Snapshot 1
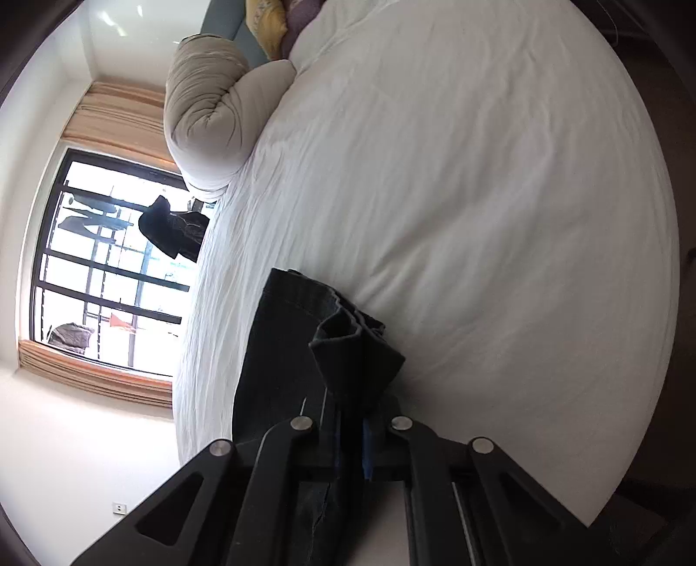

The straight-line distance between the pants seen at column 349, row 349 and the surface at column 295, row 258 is 6.8 in.
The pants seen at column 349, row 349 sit 3.5 in from the camera.
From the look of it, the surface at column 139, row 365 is 101.4 in from the camera.
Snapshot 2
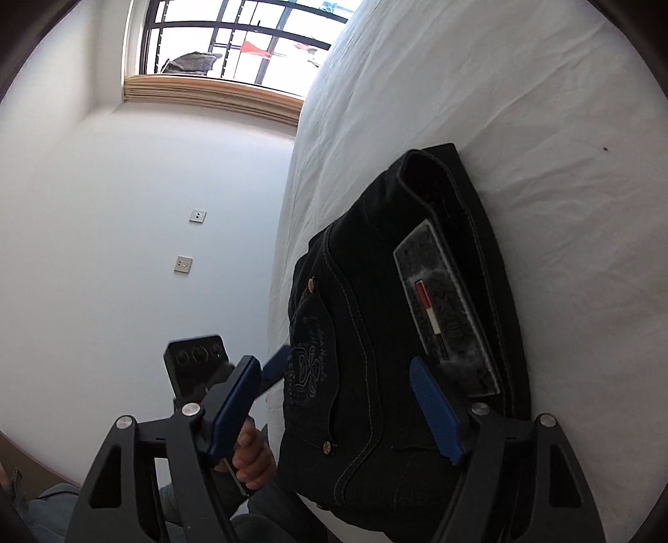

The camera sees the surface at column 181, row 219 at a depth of 47.5 in.
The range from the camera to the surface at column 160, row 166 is 48.6 in.
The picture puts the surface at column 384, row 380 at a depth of 5.2 in.
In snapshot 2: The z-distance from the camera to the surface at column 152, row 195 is 45.9 in.
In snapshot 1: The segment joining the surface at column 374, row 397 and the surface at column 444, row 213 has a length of 3.6 in.
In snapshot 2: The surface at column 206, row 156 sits 55.2 in from the camera.
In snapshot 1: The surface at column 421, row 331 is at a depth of 4.7 in.
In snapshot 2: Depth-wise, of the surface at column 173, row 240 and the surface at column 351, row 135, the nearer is the surface at column 351, row 135.
